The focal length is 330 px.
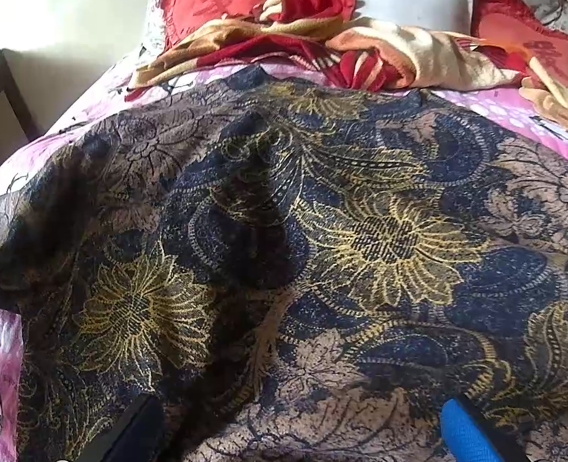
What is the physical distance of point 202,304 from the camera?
6.45 inches

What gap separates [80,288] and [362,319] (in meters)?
0.18

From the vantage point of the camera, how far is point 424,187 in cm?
19.7

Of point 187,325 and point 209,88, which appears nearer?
point 187,325

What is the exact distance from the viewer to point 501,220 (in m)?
0.18

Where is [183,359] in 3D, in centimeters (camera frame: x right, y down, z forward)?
(-5.1, 6.3, 15.2)

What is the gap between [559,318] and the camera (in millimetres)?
128

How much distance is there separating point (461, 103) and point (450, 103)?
50mm

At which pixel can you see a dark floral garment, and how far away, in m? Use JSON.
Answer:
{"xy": [294, 255], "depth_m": 0.199}

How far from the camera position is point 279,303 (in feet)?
0.61

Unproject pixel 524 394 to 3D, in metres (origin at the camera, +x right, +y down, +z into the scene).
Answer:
(0.110, 0.067, 0.106)

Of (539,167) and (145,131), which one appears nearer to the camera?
(539,167)

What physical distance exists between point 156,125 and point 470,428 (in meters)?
0.28

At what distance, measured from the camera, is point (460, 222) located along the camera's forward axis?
0.17 metres

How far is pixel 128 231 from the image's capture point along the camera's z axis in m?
0.21

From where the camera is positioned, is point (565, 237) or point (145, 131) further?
point (145, 131)

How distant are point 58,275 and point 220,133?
0.15 metres

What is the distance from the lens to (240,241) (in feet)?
0.62
